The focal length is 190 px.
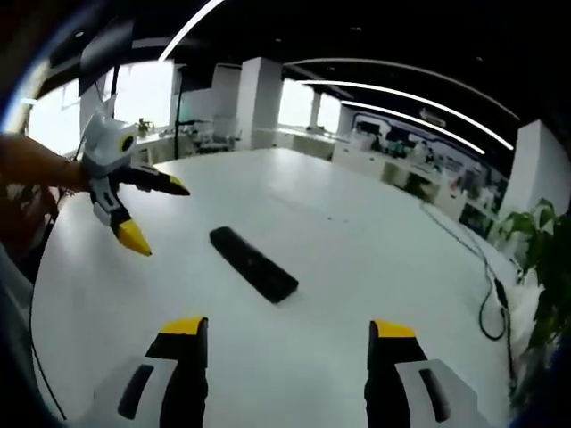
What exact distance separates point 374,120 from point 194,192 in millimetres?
5254

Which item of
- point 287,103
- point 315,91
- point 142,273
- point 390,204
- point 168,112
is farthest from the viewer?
point 315,91

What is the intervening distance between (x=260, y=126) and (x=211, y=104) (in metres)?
1.11

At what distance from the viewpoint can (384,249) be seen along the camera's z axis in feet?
1.04

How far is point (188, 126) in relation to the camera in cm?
175.2

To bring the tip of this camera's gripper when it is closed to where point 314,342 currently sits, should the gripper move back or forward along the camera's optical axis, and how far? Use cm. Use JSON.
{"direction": "forward", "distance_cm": 3.4}

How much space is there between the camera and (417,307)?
205 millimetres

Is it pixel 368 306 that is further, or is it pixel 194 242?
pixel 194 242

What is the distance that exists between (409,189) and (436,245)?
2943 mm

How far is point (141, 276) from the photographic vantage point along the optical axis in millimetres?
186

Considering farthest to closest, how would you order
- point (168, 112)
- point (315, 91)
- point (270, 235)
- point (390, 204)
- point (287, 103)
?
1. point (315, 91)
2. point (287, 103)
3. point (168, 112)
4. point (390, 204)
5. point (270, 235)

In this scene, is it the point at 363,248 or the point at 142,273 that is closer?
the point at 142,273

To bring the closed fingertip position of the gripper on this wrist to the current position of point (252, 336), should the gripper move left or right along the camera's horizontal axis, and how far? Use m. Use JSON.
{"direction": "left", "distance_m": 0.044}

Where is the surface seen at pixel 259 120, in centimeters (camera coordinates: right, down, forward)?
(-54.0, -219.5, 334.0)

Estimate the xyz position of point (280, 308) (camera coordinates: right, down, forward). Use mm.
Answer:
(-6, 86, 194)

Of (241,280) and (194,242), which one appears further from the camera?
(194,242)

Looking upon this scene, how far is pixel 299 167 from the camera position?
72.5 centimetres

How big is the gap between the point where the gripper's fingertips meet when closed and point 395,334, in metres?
0.07

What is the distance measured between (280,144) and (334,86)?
2723mm

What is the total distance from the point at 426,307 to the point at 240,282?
0.27 metres

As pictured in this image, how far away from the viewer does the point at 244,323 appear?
0.560 feet

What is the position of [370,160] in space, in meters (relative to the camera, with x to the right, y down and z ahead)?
(1.099, -0.890, 2.165)

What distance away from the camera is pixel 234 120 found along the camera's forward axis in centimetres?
291.2

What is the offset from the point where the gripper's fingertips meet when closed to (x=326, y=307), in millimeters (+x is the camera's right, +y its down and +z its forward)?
(36, 34, 74)

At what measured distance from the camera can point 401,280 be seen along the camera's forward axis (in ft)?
0.82

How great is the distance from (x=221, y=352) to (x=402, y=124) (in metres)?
5.31

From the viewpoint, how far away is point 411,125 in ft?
11.13
